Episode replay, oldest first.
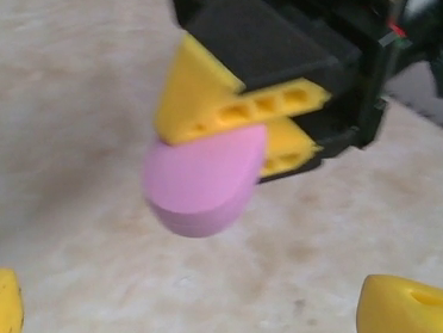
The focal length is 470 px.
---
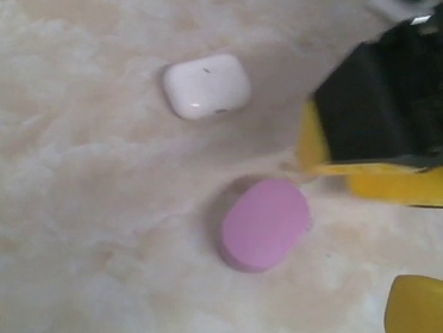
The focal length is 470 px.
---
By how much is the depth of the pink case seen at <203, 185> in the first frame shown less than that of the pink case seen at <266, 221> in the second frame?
11.2 centimeters.
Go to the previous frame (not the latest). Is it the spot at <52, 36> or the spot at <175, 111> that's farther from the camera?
The spot at <52, 36>.
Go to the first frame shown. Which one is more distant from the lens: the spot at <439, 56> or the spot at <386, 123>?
The spot at <386, 123>.
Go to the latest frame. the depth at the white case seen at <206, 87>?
32.1 centimeters.
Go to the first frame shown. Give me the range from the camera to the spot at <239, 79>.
16.2 centimeters.
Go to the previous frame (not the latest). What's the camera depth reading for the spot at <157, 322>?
36.5 centimeters.
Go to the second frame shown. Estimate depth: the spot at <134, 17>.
36.7 centimeters.
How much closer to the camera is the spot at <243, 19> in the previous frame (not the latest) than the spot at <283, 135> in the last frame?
16.1 centimeters.
